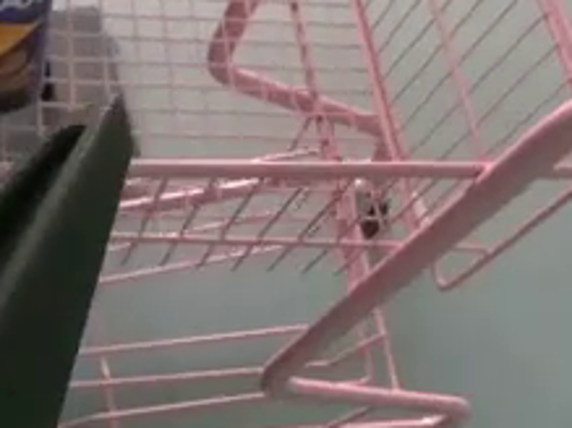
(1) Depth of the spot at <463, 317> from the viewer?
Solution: About 133.3 cm.
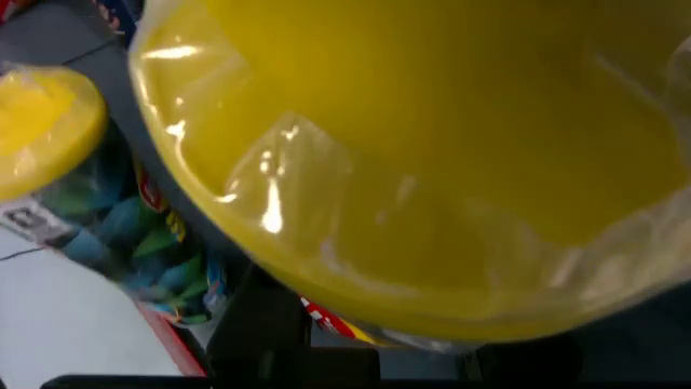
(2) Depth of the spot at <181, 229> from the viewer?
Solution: About 21.8 cm.
